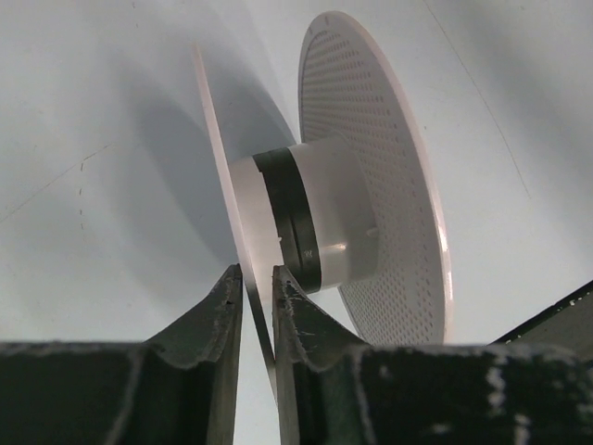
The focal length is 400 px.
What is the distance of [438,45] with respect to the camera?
1.085 ft

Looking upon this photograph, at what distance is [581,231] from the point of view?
14.38 inches

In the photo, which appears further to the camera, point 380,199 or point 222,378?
point 380,199

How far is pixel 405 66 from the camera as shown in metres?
0.328

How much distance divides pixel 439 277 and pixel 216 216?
21.0cm

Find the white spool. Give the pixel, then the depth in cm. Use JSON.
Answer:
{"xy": [339, 222], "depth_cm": 19.0}

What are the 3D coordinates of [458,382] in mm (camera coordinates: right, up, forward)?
(13, -13, 34)

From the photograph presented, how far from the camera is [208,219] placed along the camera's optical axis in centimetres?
31.4

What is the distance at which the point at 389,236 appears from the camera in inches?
6.80

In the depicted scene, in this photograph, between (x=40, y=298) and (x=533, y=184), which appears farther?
(x=533, y=184)

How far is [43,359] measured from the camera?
3.2cm

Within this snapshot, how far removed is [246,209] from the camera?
18.3 cm

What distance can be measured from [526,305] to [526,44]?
0.220 m

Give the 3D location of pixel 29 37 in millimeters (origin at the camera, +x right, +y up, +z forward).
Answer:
(-201, 139, 281)

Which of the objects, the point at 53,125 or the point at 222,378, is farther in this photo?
the point at 53,125

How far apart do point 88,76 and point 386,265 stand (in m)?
0.262

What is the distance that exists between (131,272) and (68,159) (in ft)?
0.327

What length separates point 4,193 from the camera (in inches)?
11.32
